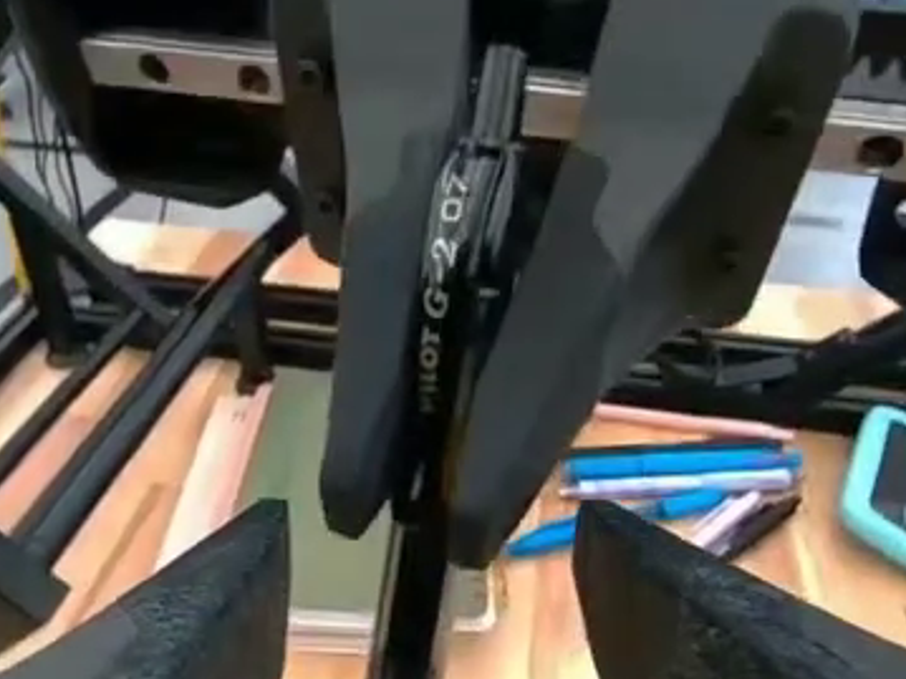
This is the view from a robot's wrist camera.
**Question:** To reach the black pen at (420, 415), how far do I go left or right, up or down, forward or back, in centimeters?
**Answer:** Left: 0.4 cm, up: 2.0 cm, back: 0.7 cm

